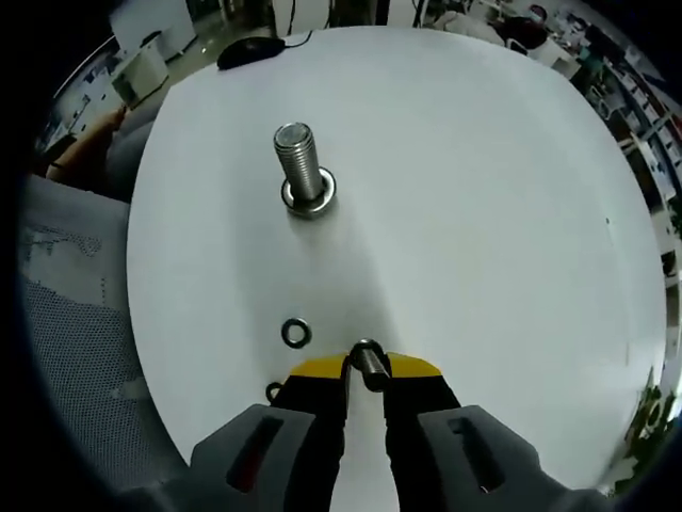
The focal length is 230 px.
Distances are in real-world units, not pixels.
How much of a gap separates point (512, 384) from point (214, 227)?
0.840 ft

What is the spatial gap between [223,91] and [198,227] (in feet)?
0.648

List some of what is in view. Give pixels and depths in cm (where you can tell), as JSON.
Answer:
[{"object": "threaded steel stud", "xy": [298, 162], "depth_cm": 10.0}, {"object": "mesh chair", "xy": [64, 352]}, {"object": "small metal washer", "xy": [368, 356]}, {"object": "black mouse", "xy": [250, 48]}, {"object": "white table", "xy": [480, 213], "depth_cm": 15.4}, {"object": "loose washer", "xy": [295, 332], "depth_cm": 12.8}]

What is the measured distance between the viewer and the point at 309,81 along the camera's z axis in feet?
0.621

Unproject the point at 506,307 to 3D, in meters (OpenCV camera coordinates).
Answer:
(0.109, 0.039, 0.136)

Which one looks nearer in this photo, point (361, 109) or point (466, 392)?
point (466, 392)

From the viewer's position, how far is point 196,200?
0.149m

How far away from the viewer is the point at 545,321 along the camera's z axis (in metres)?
0.134

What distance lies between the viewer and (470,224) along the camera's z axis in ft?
0.495

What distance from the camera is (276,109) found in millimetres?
176

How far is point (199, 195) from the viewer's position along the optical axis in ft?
0.493

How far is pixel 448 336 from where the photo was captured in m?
0.131

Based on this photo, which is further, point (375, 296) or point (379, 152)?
point (379, 152)

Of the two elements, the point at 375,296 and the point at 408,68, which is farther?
the point at 408,68

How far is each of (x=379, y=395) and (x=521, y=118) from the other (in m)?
0.343

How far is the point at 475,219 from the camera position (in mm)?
152

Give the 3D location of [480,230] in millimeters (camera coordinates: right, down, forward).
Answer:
(91, -18, 150)
